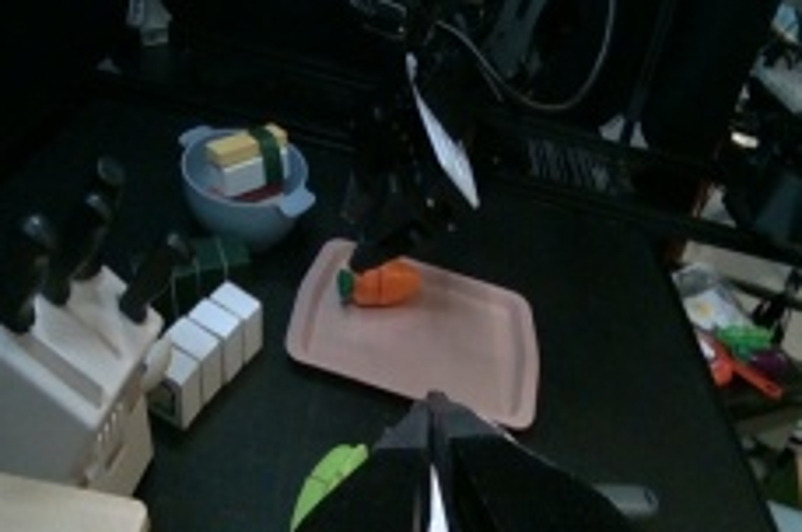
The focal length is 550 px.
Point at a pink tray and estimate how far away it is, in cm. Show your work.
Pixel: (467, 341)
Edges: (298, 295), (536, 366)
Size in pixels = √((536 - 298)² + (366 - 295)²) = 248 px
Real size ≈ 22.3 cm
Depth = focal length × real size / size in pixels = 550 × 22.3 / 248 = 49.5 cm
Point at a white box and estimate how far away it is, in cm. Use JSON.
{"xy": [229, 295], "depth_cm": 44.4}
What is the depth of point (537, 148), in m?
0.814
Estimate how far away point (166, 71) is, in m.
0.748
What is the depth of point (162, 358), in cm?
32.8
